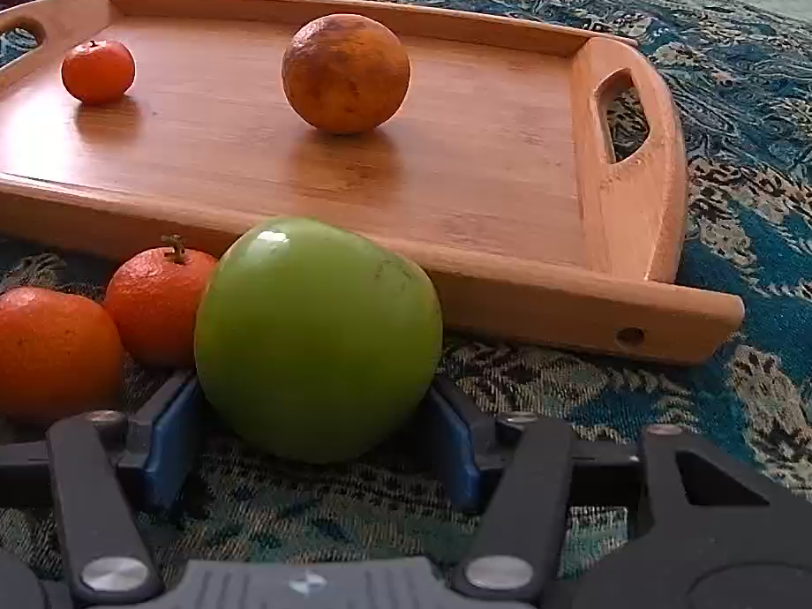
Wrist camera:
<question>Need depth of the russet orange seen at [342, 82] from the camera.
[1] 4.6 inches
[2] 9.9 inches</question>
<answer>2</answer>
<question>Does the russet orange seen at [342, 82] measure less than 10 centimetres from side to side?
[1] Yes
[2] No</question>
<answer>1</answer>
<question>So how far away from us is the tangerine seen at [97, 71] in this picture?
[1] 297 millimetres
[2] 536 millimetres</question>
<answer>1</answer>
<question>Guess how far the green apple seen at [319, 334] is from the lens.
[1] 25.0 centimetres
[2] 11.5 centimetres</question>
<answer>2</answer>
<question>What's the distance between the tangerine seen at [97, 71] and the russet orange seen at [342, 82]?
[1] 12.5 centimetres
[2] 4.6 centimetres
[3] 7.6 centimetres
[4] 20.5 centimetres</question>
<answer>1</answer>
